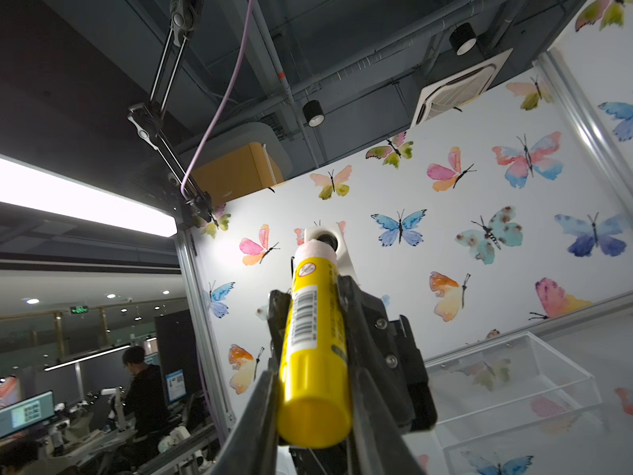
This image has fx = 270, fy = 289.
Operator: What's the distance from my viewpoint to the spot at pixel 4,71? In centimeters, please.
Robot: 177 cm
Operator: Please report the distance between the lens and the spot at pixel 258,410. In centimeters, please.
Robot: 7 cm
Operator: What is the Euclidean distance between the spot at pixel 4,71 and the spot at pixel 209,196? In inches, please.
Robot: 94 in
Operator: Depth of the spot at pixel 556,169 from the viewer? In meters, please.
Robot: 0.65 m
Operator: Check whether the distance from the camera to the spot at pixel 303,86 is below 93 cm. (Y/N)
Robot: N
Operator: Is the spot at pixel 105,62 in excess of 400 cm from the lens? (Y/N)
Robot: N
